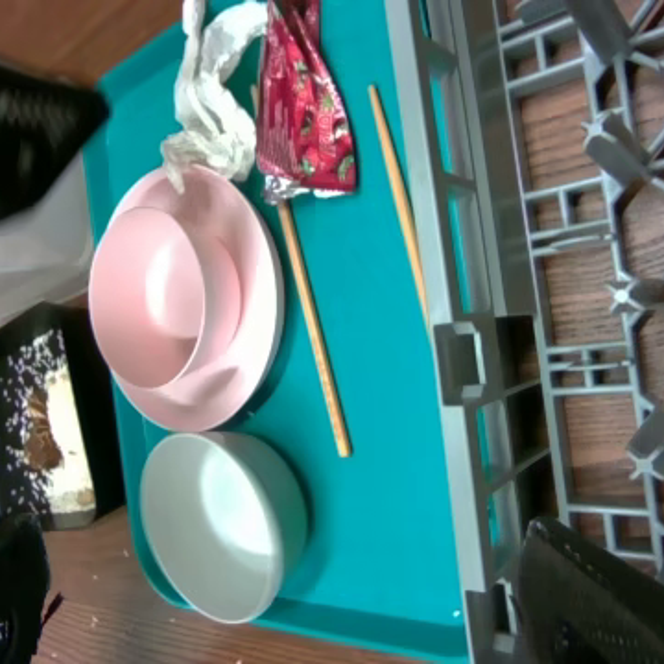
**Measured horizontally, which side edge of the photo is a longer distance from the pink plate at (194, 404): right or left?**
Right.

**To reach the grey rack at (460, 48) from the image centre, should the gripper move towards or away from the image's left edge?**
Away from.

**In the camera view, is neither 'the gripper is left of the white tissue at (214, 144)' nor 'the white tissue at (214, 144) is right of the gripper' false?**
No.

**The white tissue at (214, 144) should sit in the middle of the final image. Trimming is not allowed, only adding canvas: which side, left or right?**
Left.

